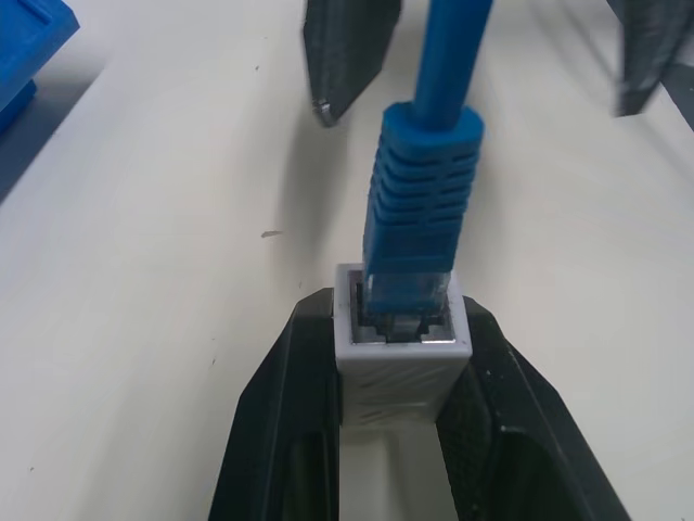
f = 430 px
Estimate how far from the lens the surface at column 462, row 398 is. Use centimeters. No need to be exact.
around 7cm
Of the surface at column 557, row 32 and the white coupler at column 400, row 347, which is a longer way from the camera?
the surface at column 557, row 32
does the surface at column 352, row 92 sit closer to the lens than the surface at column 132, row 364 does
(Y/N)
Y
